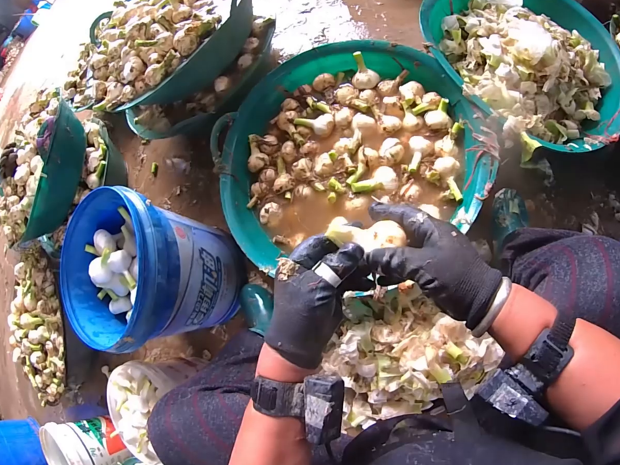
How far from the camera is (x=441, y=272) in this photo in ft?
0.779

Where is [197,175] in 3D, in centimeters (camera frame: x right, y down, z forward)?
(-35.0, -17.9, 94.2)

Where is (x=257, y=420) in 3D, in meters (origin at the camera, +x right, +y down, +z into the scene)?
(-0.055, 0.182, 0.270)

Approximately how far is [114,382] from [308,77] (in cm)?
89.0

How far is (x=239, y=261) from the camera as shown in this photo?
31.98 inches

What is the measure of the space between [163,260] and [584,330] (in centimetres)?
56.7

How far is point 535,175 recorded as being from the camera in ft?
2.068

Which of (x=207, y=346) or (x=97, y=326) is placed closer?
(x=97, y=326)

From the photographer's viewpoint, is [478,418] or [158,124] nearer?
[478,418]

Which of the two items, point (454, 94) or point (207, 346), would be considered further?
point (207, 346)

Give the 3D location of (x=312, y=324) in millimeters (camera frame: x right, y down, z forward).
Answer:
(1, 84, 285)

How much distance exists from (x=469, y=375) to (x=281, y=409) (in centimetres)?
39.8

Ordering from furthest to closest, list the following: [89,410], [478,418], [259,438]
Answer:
[89,410] > [478,418] > [259,438]

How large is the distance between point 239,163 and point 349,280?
482mm

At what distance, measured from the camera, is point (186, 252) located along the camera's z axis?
590mm

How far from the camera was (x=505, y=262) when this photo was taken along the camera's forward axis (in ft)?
1.609

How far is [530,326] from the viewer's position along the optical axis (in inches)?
7.89

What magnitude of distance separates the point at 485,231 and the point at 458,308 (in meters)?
0.497

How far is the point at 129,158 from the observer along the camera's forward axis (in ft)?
3.619

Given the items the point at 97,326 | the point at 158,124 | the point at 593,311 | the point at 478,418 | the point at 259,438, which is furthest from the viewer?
the point at 158,124

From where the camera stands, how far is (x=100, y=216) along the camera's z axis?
61.4 centimetres

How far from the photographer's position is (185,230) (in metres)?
0.621

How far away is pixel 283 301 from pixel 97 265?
527 mm
